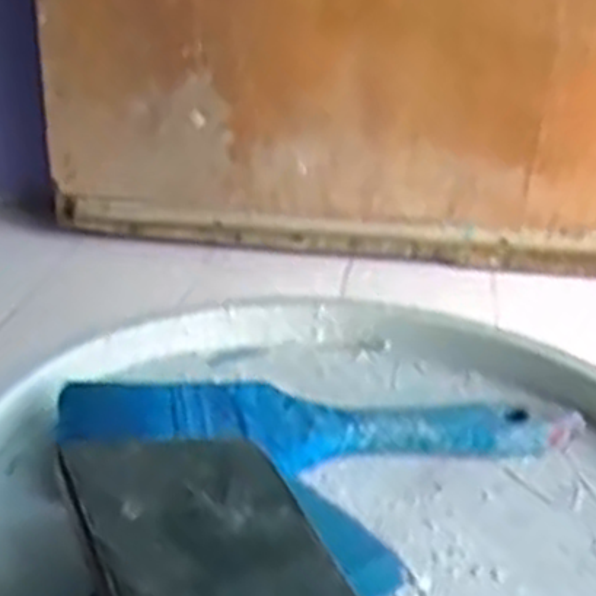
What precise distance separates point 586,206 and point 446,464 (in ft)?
3.61

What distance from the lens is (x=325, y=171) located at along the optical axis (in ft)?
4.87

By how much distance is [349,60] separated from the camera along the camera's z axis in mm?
1384

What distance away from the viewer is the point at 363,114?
4.713ft

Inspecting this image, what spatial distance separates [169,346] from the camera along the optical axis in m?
0.50

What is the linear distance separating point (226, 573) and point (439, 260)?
4.161 ft

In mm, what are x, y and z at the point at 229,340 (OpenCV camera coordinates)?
(-32, 20, 505)

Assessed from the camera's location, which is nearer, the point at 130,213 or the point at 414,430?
the point at 414,430

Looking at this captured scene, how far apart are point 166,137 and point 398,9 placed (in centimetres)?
35.8

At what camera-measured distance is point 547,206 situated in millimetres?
1470

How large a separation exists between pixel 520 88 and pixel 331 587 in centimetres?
117.7

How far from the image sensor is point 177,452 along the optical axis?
358mm

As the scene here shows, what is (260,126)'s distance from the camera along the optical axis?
1.44 metres

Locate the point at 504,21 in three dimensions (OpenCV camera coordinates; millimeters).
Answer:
(246, -329, 1374)

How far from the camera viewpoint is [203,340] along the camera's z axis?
1.658ft

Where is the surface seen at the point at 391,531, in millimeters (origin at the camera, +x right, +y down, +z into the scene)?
(34, 84, 389)

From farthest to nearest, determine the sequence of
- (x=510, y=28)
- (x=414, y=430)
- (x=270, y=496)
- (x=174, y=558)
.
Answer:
(x=510, y=28) → (x=414, y=430) → (x=270, y=496) → (x=174, y=558)

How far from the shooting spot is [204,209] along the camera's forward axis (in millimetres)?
1496

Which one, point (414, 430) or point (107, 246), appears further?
point (107, 246)

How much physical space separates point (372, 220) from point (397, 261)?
0.08 meters

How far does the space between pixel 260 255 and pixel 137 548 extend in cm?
124.3

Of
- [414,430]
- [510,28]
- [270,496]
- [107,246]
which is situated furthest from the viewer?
[107,246]
